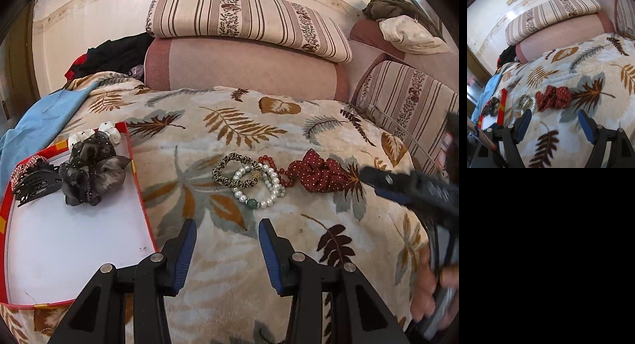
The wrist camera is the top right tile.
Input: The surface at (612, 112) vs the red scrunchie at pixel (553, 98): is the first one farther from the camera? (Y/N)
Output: N
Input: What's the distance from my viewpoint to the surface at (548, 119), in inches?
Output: 7.3 in.
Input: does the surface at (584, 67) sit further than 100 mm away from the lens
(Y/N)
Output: Y
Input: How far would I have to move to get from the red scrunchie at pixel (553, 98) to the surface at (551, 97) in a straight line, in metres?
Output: I get 0.009 m.
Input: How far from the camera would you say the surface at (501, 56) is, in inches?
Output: That's 31.0 in.
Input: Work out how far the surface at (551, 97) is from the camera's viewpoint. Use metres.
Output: The camera is 0.188 m from the surface at (551, 97).
